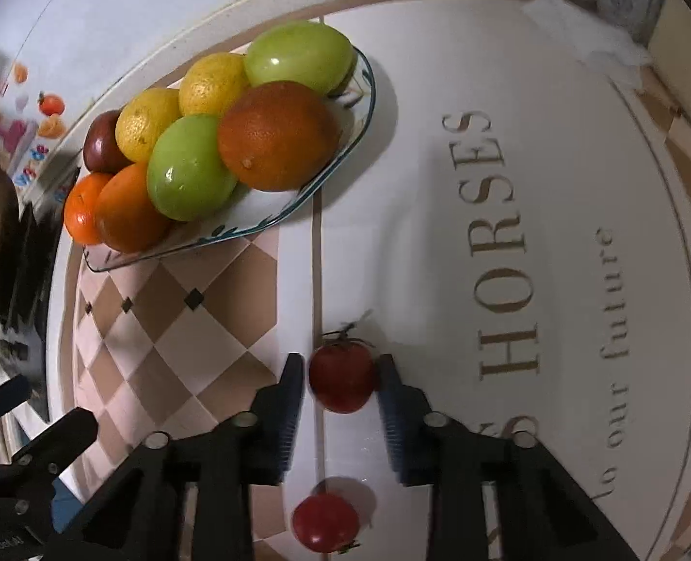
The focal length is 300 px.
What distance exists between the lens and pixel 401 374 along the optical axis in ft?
0.408

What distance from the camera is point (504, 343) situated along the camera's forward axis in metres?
0.114

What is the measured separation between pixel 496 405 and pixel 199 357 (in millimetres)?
159

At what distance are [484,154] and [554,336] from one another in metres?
0.095

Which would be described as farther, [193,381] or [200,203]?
[193,381]

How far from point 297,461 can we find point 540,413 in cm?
11.7

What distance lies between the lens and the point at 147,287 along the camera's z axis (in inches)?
7.25

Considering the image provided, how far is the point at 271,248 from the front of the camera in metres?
0.157

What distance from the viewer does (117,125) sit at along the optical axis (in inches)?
5.73

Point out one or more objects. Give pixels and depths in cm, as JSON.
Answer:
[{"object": "small red tomato", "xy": [341, 376], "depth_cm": 10.8}, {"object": "counter", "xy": [438, 248], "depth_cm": 13.1}]

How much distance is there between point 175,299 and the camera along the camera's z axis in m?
0.172

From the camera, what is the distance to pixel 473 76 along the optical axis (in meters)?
0.145

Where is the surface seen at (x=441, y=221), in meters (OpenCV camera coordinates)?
(0.045, -0.028, 0.133)

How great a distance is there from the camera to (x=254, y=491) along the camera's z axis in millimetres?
130

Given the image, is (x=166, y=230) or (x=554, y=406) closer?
(x=554, y=406)

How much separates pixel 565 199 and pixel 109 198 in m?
0.255

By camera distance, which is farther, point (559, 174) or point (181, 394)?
point (181, 394)

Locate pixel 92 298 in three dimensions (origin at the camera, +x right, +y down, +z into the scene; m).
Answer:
(-0.243, 0.016, 0.212)
